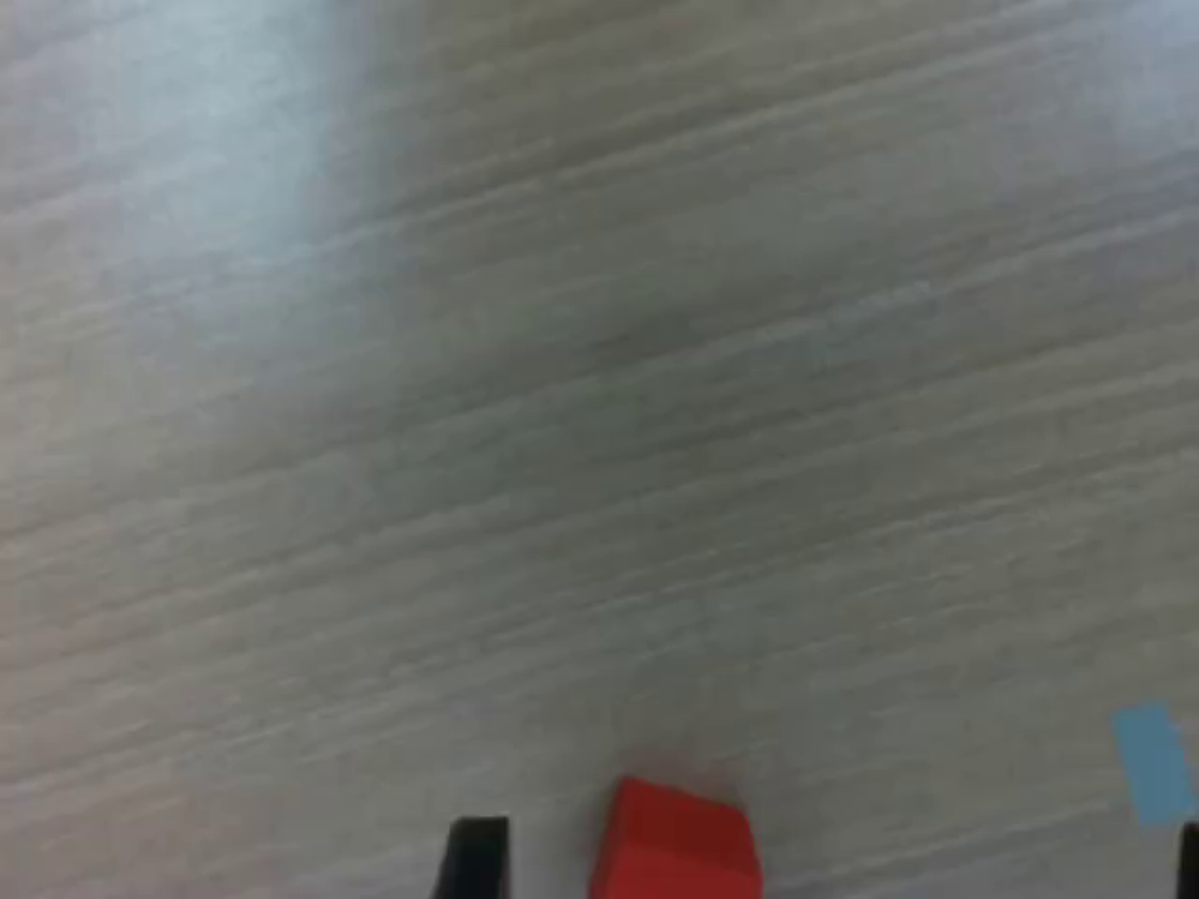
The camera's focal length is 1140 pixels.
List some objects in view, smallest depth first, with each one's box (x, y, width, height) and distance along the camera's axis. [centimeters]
- red cube: [590, 777, 172, 122]; 19.7 cm
- blue tape piece: [1115, 702, 82, 124]; 21.6 cm

